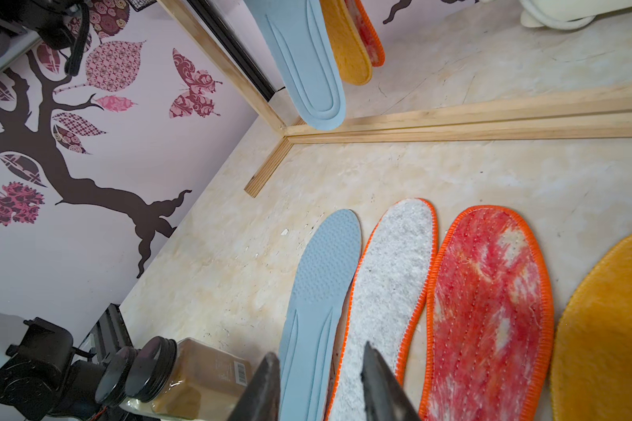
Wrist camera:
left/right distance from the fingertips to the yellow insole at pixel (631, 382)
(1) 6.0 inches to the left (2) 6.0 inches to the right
2
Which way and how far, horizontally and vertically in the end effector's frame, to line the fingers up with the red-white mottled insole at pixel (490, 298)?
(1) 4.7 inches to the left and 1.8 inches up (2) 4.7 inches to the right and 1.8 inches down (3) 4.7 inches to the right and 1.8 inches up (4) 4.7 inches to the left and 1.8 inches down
2
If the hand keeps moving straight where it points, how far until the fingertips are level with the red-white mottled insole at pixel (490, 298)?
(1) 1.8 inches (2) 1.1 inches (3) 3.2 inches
3
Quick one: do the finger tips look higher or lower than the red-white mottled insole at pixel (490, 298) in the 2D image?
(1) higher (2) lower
2
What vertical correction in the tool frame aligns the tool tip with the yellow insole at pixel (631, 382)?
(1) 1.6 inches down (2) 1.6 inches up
1
